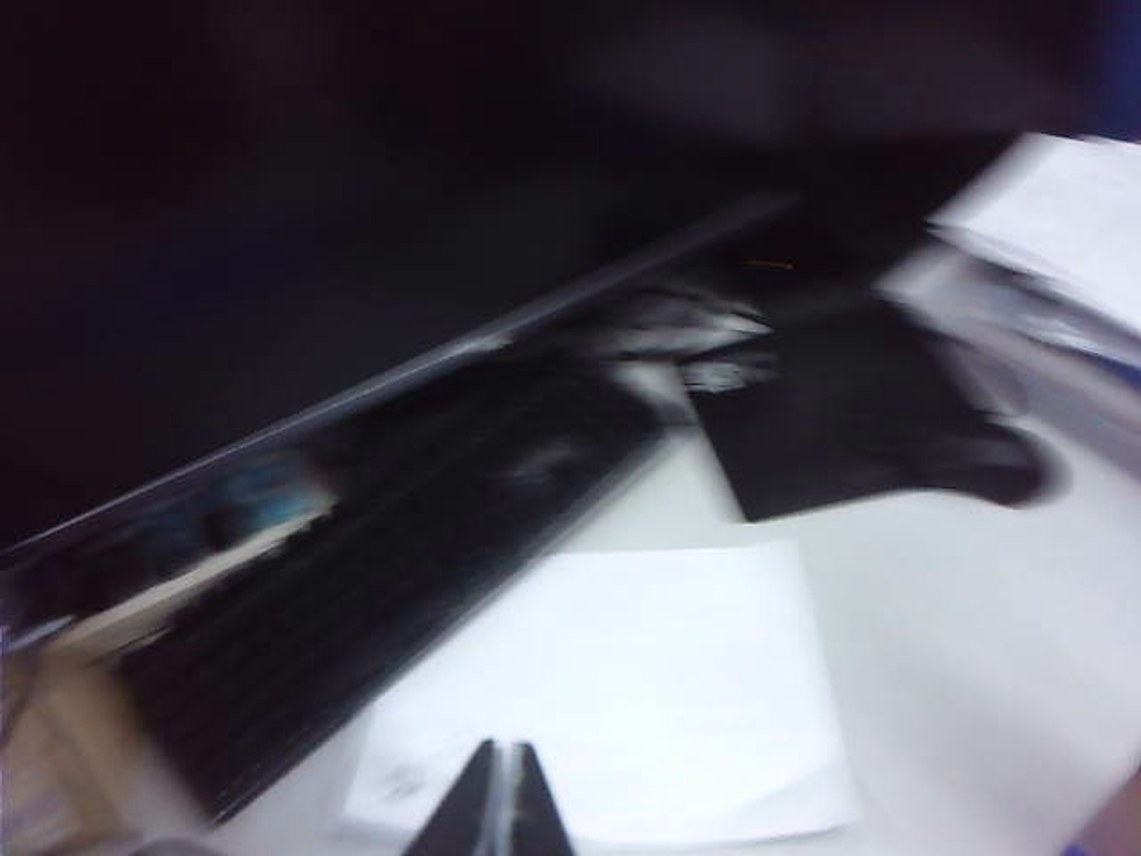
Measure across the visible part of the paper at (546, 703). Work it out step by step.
Actual span ≈ 29.8 cm
Edges: (371, 714), (828, 688)
Span in pixels = √((828 − 371)² + (714 − 688)²) = 458 px
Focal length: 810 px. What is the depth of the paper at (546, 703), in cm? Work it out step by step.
Distance = focal length × actual span / span in pixels = 810 × 29.8 / 458 = 52.7 cm
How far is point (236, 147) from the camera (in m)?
0.404
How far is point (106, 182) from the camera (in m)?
0.380
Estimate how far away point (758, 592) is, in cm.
57.8
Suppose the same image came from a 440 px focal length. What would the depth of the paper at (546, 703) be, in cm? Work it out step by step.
Distance = focal length × actual span / span in pixels = 440 × 29.8 / 458 = 28.6 cm
